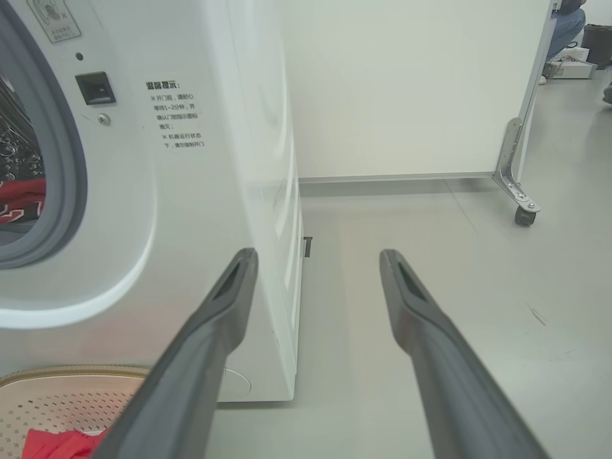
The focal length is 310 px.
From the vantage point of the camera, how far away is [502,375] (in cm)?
45.6

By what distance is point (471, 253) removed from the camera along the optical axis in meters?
0.67

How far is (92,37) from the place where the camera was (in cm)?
17.9

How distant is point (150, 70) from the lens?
17.7 cm

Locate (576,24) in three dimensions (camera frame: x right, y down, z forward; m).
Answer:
(1.447, -1.098, 1.608)

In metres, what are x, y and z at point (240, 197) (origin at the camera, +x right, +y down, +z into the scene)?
(-0.049, -0.023, 0.230)

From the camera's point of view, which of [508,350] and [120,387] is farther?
[508,350]

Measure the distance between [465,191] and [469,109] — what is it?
0.24 metres

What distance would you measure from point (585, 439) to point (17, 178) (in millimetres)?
876

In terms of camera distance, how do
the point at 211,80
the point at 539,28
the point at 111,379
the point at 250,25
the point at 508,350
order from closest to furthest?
the point at 211,80 → the point at 250,25 → the point at 111,379 → the point at 508,350 → the point at 539,28

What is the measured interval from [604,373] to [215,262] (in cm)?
57.1

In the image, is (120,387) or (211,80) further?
(120,387)

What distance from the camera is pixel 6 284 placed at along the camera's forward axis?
1.007ft

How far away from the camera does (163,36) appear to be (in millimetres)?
166

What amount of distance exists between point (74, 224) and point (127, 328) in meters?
0.12

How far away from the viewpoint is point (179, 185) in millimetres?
222

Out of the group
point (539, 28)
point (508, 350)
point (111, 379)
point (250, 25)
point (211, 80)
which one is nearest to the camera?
point (211, 80)

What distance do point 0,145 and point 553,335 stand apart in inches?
36.72

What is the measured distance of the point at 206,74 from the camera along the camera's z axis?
17.9 centimetres

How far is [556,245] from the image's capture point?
2.206 ft

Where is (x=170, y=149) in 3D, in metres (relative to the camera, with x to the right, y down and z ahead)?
(-0.089, -0.053, 0.206)

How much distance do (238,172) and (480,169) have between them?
0.79m
